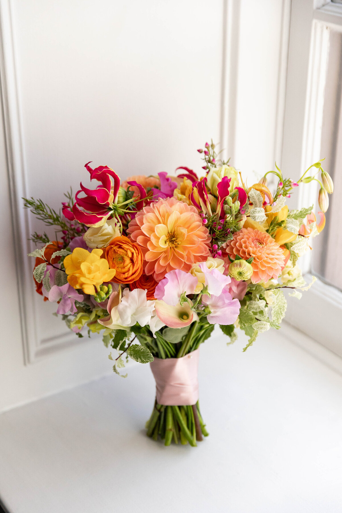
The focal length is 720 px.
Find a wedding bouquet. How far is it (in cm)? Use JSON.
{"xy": [175, 270], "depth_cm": 87.3}
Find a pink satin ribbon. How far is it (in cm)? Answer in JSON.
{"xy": [177, 379], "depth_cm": 101.5}
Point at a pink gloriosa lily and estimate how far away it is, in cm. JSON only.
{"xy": [95, 198], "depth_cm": 88.6}
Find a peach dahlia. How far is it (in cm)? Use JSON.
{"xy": [169, 236], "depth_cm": 89.4}
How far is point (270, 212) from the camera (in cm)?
94.1
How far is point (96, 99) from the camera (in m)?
1.073
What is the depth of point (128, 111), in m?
1.111
